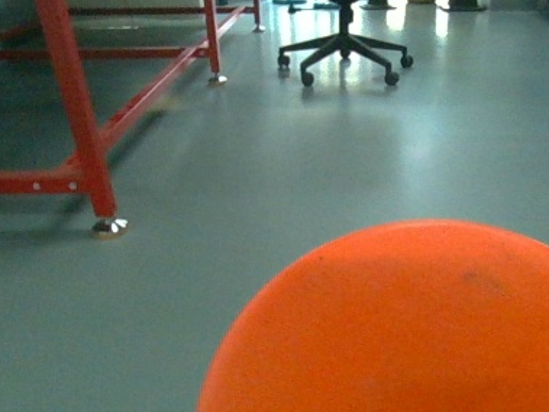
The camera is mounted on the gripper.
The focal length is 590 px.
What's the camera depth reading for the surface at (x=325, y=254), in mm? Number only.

71

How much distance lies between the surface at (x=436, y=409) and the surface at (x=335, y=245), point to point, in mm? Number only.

23

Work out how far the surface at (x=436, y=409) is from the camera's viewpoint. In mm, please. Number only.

64

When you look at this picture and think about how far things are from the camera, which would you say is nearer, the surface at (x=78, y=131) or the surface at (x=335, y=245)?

surface at (x=335, y=245)

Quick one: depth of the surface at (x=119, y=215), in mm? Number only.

1525

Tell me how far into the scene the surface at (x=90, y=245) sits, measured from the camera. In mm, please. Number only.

1389

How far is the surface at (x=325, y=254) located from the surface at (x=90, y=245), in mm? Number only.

1387

